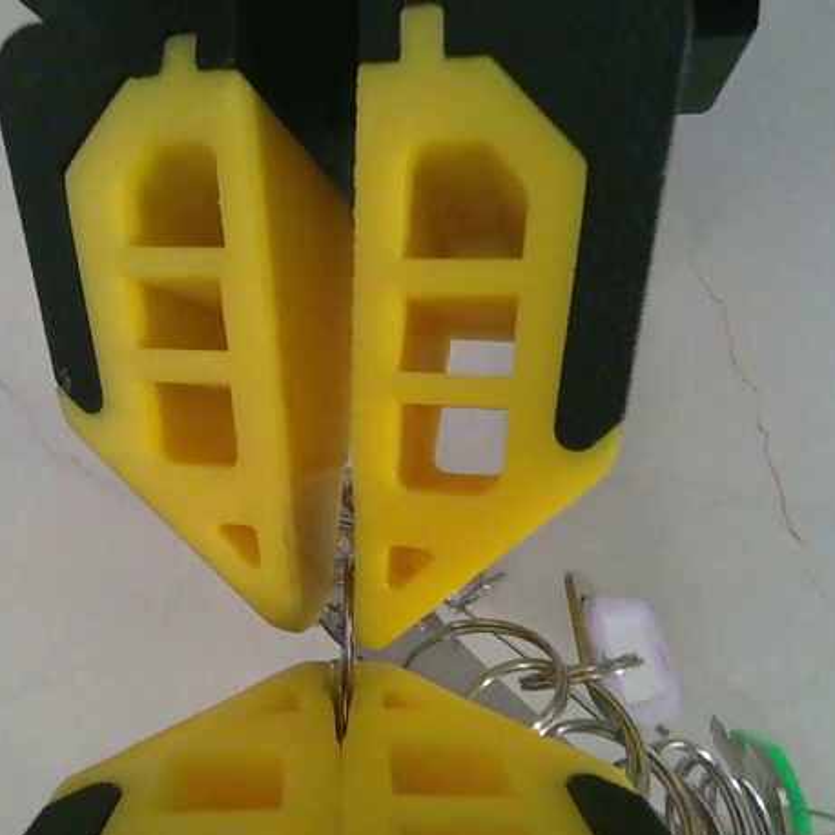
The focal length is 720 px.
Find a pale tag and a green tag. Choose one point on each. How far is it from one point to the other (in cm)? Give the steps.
Pale tag: pixel (629, 642), depth ≈ 23.0 cm
Green tag: pixel (797, 795), depth ≈ 20.9 cm
Gap in the image plane ≈ 5.7 cm
Depth gap = 23.0 − 20.9 = 2.1 cm
Straight-line distance = √(gap in the image plane² + depth gap²) = √(5.7² + 2.1²) = 6.1 cm
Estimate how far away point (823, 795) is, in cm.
21.2
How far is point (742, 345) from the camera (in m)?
0.233
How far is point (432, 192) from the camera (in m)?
0.065
